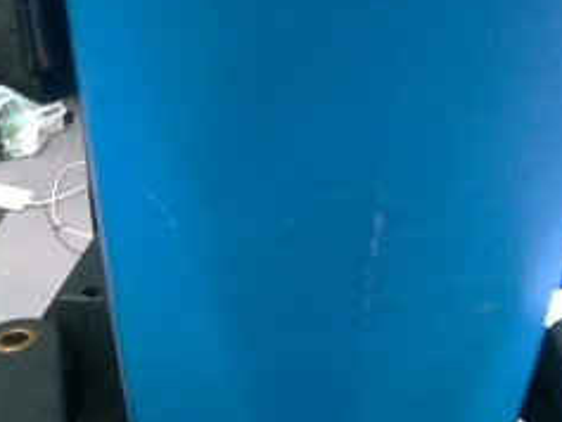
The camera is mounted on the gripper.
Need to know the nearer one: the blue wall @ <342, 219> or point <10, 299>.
The blue wall @ <342, 219>.
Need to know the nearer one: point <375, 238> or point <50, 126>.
Point <375, 238>.
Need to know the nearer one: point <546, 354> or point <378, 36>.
Point <378, 36>.
